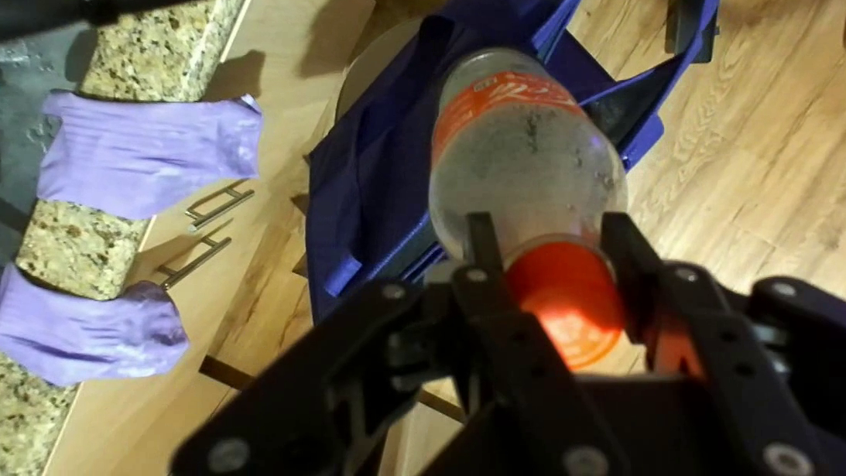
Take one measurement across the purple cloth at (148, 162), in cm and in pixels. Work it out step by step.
Actual size: about 10.9 cm
Edge pixels: (148, 216), (150, 103)
Apparent size = sqrt((150 - 148)^2 + (216 - 103)^2) = 113 px
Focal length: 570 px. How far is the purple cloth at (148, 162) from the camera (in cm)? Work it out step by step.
Depth = focal length * actual size / apparent size = 570 * 10.9 / 113 = 55.0 cm
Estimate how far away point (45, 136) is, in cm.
68.0
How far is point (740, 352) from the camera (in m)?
0.094
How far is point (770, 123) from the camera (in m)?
1.356
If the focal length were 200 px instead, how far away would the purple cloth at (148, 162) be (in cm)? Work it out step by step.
Depth = focal length * actual size / apparent size = 200 * 10.9 / 113 = 19.3 cm
